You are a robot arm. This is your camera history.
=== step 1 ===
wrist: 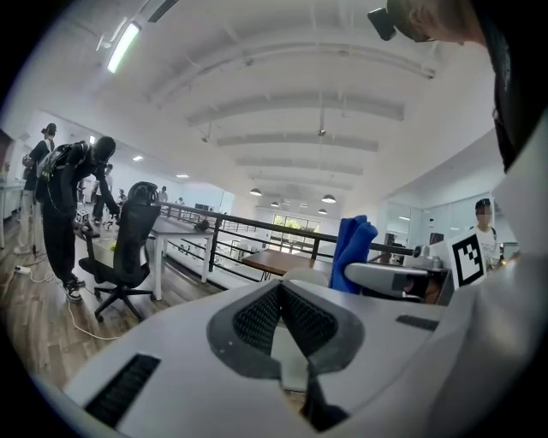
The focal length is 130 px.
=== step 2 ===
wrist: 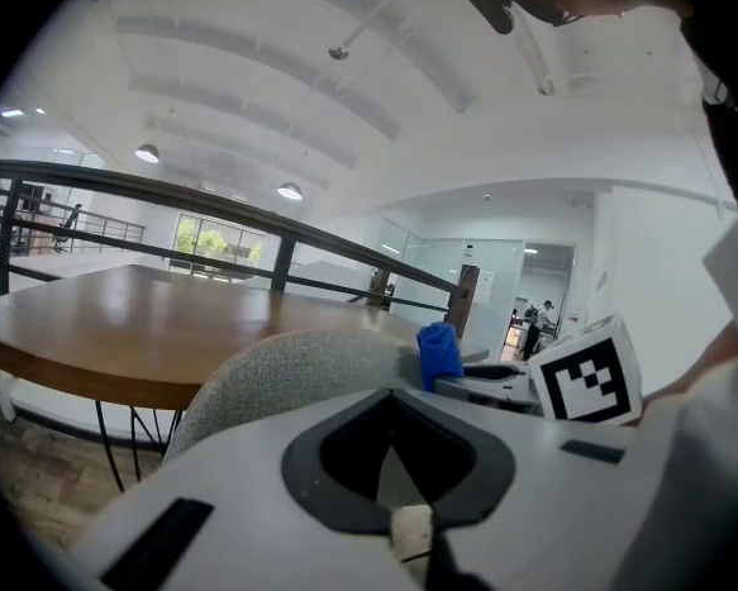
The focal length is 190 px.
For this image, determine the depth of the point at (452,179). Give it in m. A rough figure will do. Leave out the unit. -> 2.0
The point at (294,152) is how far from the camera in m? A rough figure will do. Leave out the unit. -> 3.8
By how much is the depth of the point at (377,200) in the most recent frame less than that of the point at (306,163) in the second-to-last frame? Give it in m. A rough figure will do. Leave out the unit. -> 1.7
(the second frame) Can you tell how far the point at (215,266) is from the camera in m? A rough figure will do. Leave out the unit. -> 0.6
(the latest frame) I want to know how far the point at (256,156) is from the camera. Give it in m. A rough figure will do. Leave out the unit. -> 3.9
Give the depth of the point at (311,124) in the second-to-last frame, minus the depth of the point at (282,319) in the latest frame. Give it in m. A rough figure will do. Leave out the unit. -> 2.6
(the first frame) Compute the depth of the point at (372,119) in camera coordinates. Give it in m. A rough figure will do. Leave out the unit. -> 2.1
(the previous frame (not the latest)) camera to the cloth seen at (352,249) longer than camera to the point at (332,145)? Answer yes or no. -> No.
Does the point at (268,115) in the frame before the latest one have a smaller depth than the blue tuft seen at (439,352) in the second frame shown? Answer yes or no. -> No.
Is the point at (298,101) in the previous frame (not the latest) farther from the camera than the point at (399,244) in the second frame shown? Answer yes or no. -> No.
